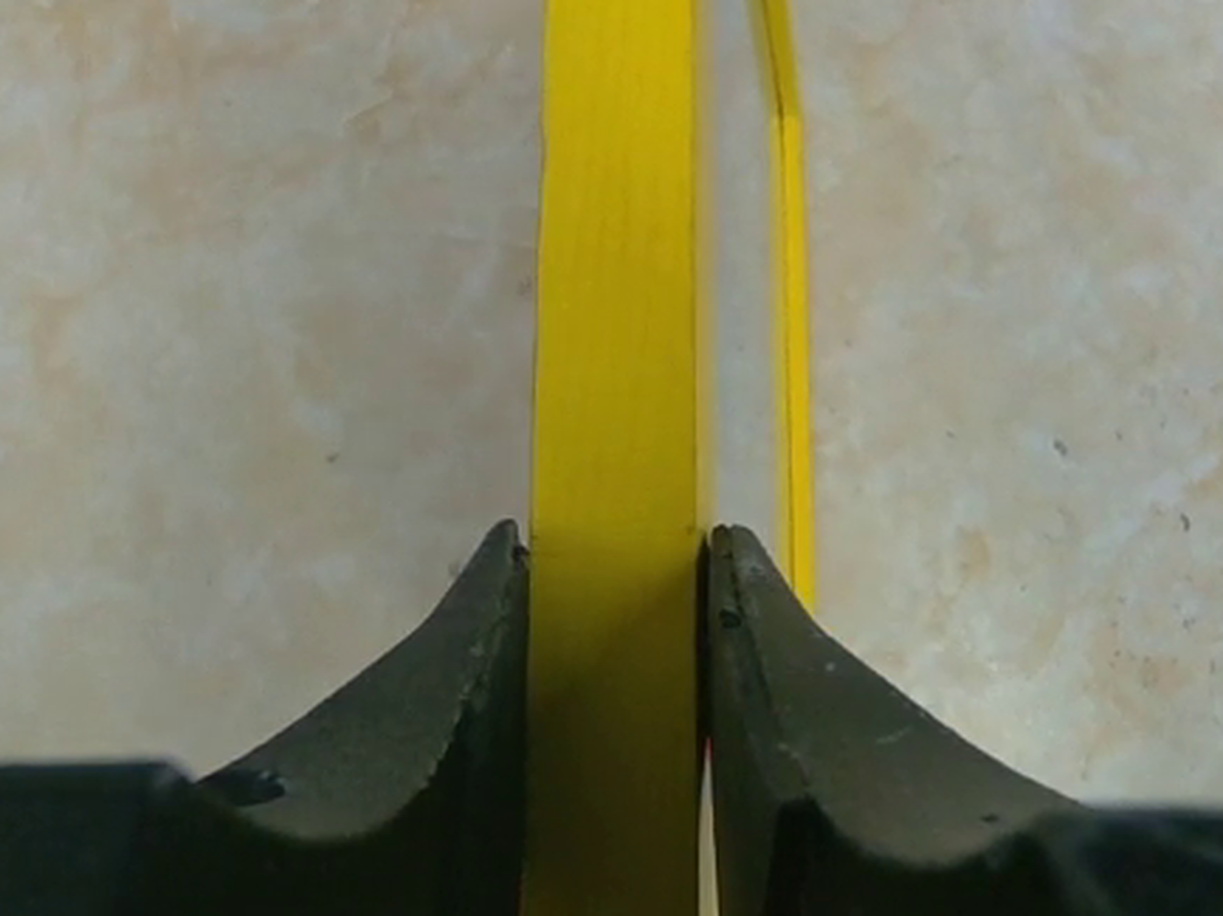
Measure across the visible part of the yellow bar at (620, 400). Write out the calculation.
Actual size: about 1.9 cm
Edges: (537, 399), (700, 401)
Size in the image = sqrt((700 - 537)^2 + (401 - 399)^2) = 163 px
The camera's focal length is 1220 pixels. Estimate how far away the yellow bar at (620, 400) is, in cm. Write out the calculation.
Depth = focal length * actual size / size in the image = 1220 * 1.9 / 163 = 14.2 cm
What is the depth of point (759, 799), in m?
0.086
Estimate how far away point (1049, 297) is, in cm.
50.2
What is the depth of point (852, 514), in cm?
47.4
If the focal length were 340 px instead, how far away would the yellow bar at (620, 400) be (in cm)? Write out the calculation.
Depth = focal length * actual size / size in the image = 340 * 1.9 / 163 = 4.0 cm
